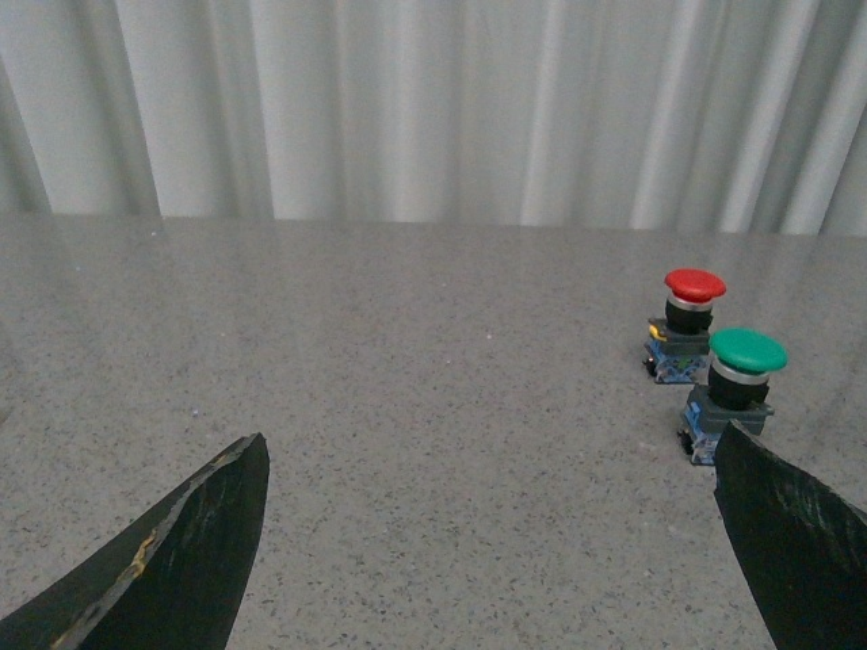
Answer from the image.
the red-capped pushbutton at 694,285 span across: 36 millimeters.
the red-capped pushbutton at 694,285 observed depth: 351 millimeters.
